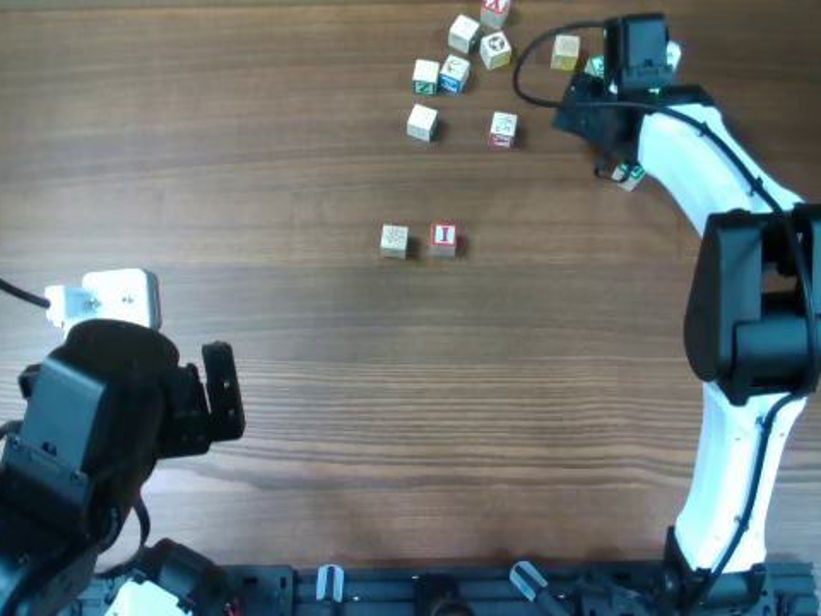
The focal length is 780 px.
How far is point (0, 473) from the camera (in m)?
0.401
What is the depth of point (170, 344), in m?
0.427
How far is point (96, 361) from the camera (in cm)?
38.4
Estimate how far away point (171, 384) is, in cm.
51.1
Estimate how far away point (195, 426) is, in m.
0.523
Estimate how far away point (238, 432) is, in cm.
54.8
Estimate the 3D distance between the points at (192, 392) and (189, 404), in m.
0.009
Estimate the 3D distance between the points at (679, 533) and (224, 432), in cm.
41.3
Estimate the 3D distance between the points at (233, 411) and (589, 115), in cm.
55.4
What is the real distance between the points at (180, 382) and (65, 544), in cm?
15.3
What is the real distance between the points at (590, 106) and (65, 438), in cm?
68.9
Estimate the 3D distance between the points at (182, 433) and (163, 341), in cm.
11.8
